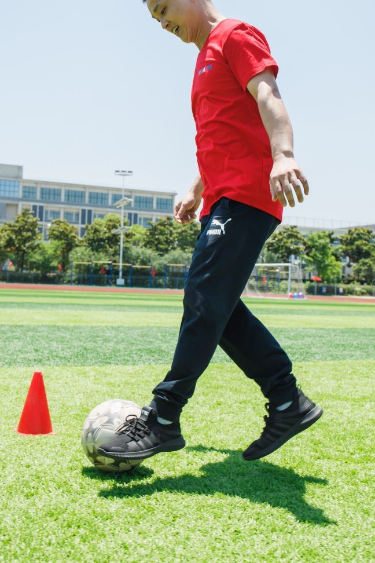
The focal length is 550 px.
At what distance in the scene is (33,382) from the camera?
125 inches

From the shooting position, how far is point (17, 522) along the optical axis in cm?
191

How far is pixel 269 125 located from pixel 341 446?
5.81ft

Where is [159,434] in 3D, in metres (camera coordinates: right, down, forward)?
(-0.12, 0.67, 2.45)

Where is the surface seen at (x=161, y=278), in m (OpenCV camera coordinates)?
(-2.61, -0.28, 55.53)

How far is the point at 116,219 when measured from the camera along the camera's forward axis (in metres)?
66.6

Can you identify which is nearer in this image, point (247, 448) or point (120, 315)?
point (247, 448)

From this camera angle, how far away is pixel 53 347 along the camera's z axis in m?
7.14

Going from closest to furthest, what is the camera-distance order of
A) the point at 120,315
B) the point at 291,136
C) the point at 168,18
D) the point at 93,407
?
the point at 291,136 → the point at 168,18 → the point at 93,407 → the point at 120,315

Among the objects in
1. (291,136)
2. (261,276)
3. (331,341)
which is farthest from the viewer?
(261,276)

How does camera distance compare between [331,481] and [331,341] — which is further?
[331,341]

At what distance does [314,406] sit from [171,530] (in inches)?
40.8

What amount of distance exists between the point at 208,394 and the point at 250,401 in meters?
0.38

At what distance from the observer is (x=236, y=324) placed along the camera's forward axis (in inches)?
106

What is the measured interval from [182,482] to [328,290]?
64042 millimetres

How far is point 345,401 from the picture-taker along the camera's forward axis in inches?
167

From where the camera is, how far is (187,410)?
12.5 feet

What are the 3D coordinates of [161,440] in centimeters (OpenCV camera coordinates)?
(-11, 70, 244)

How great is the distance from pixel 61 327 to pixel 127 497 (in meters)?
8.39

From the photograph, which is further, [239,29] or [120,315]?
[120,315]

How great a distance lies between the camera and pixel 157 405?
247 centimetres

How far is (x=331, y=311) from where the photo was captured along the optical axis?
23571 millimetres

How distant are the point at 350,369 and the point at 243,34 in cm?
441
